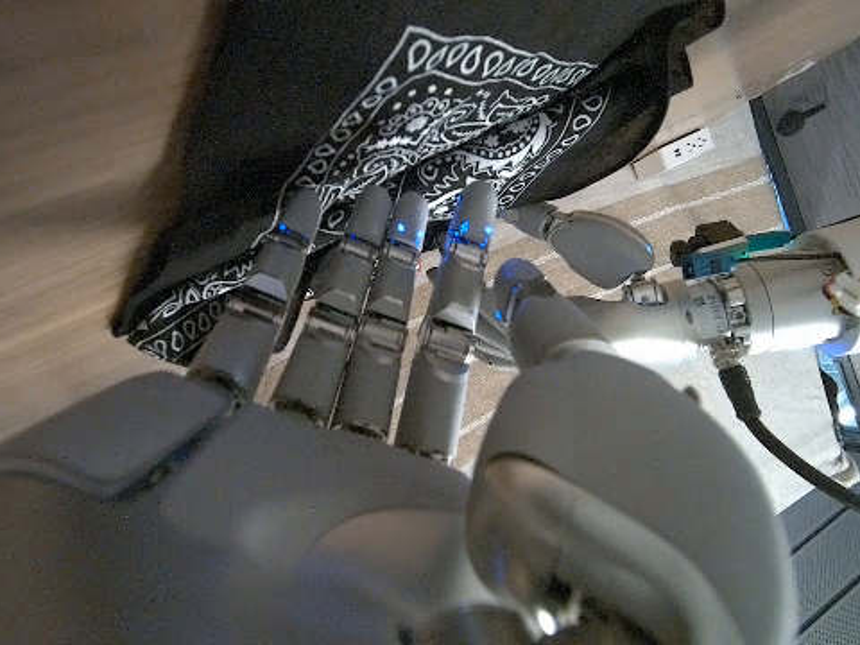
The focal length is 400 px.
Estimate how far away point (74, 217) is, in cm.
11.9
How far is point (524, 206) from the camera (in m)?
0.28
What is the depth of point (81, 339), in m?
0.23
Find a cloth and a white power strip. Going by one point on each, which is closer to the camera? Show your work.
Cloth: at (423, 97), depth ~ 14.6 cm
White power strip: at (694, 144), depth ~ 83.5 cm
Depths: 14.6 < 83.5
Closer: cloth
